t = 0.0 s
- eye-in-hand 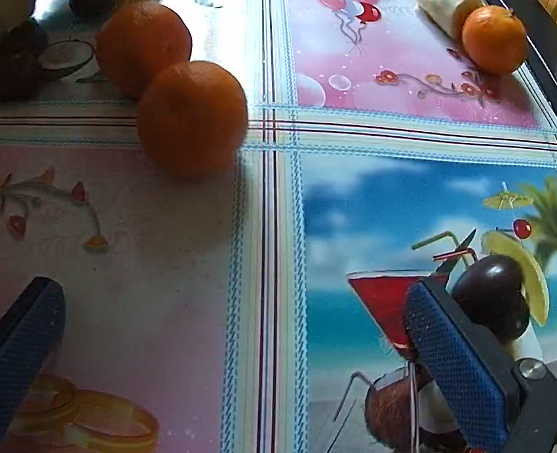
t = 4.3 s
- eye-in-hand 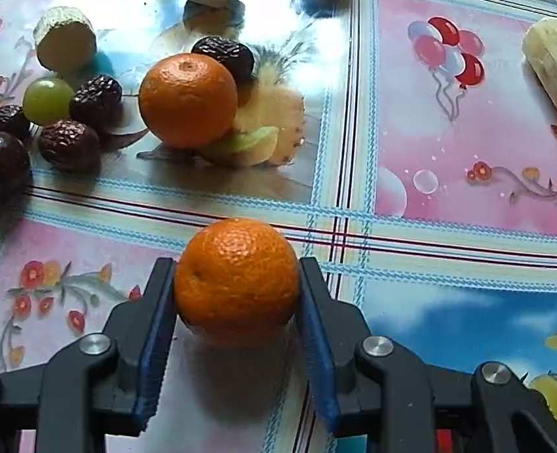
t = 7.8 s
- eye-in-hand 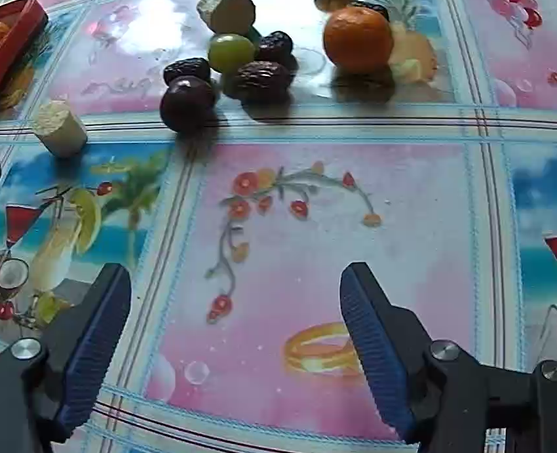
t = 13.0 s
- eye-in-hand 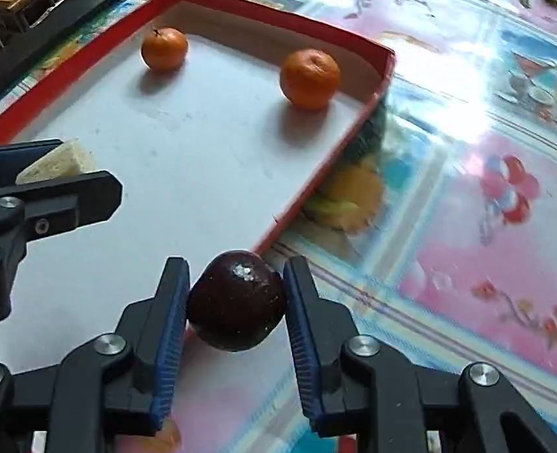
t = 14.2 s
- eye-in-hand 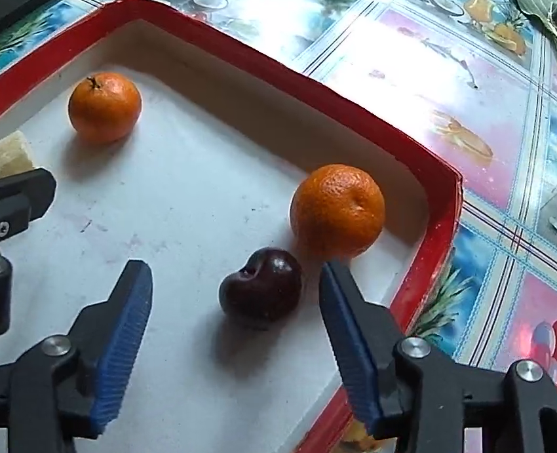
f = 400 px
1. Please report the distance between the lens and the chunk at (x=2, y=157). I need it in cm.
13.9 centimetres
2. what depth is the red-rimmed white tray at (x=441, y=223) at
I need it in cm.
16.0 centimetres
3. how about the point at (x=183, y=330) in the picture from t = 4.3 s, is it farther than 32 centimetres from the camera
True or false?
False
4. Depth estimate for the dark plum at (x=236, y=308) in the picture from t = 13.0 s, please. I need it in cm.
10.8 centimetres
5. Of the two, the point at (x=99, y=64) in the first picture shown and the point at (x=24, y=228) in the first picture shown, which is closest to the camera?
The point at (x=24, y=228) in the first picture shown
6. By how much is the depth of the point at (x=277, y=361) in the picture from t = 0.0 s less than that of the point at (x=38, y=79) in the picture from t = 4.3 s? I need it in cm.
4.1 centimetres
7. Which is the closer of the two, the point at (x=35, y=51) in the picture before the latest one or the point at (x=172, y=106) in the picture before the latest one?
The point at (x=172, y=106) in the picture before the latest one
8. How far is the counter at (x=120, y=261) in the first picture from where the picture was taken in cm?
11.8 centimetres
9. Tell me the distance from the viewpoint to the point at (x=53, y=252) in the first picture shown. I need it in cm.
11.6 centimetres
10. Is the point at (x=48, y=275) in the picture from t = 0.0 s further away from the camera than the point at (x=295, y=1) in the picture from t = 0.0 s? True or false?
False
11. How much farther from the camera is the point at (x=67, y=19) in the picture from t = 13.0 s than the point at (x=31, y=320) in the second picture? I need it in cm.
19.4 centimetres
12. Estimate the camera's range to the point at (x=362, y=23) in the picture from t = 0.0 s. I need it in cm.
18.9 centimetres
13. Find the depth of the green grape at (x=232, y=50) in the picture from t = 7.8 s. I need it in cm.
20.3 centimetres
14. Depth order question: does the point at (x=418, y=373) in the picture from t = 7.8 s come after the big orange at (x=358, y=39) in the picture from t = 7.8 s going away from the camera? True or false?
False
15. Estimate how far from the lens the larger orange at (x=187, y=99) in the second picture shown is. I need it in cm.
13.1 centimetres
